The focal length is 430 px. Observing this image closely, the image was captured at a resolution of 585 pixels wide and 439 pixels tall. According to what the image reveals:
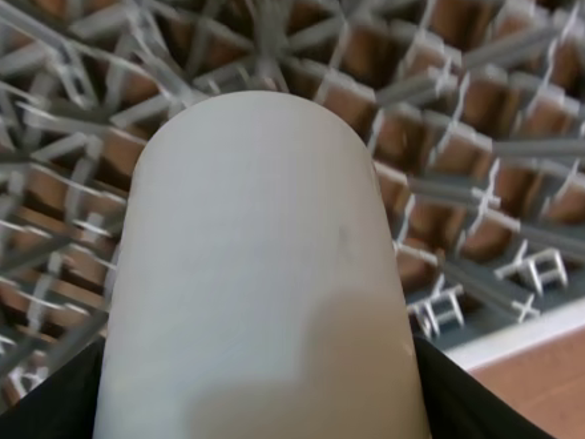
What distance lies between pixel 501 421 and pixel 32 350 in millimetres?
287

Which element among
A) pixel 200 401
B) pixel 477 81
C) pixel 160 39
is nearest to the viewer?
pixel 200 401

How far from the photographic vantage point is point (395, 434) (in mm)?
73

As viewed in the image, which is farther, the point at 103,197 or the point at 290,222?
the point at 103,197

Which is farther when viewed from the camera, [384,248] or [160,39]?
[160,39]

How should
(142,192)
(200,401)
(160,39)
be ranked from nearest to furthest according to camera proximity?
(200,401) < (142,192) < (160,39)

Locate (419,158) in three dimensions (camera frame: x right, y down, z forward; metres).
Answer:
(0.077, -0.037, 0.275)

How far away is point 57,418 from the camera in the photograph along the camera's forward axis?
2.50 inches

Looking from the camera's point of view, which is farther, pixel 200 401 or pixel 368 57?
pixel 368 57

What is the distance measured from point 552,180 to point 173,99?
0.23 metres

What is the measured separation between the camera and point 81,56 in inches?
9.49

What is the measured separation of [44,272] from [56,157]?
7.6cm

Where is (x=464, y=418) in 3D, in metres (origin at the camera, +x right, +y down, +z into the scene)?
(0.026, 0.031, 0.069)

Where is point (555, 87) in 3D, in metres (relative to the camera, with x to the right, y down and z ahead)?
(0.151, -0.076, 0.263)

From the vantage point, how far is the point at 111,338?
3.20 inches

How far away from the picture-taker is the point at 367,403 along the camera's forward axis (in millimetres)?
71

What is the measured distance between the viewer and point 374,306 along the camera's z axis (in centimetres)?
8.2

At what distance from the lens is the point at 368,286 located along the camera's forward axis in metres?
0.08

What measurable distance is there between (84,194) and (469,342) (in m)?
0.25

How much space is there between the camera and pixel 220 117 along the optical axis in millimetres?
96

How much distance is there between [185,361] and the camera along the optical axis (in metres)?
0.07

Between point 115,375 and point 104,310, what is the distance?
219 millimetres

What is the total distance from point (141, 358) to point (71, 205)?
0.21 m
